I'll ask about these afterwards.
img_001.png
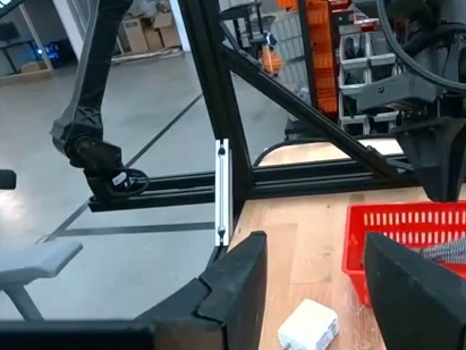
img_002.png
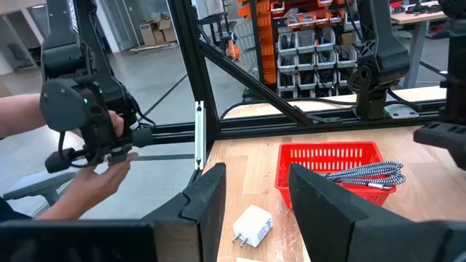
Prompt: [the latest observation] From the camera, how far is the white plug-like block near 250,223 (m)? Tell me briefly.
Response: I'd estimate 0.33 m.

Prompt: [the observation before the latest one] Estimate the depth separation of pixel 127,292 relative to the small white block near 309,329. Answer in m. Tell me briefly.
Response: 1.39 m more distance.

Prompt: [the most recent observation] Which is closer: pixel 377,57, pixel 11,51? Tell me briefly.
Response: Looks like pixel 377,57.

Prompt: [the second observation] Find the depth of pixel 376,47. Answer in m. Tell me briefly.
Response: Looks like 0.43 m.

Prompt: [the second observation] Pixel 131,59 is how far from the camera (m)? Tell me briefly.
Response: I'd say 5.27 m.

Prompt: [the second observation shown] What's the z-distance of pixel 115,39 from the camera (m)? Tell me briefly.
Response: I'd estimate 5.26 m.

